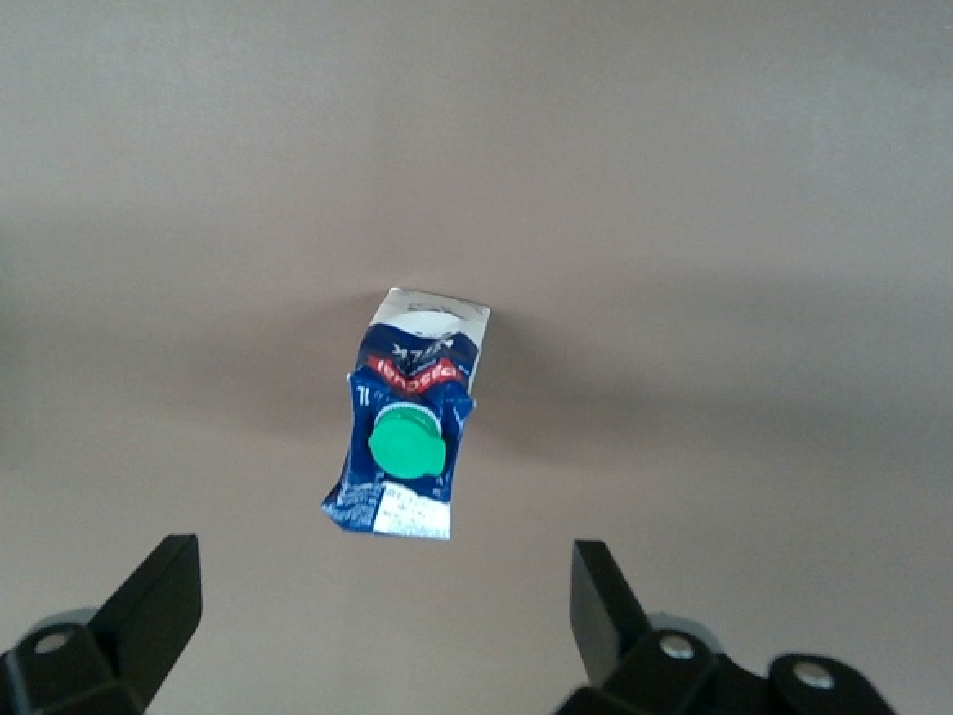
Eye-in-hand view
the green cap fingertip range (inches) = 4.7
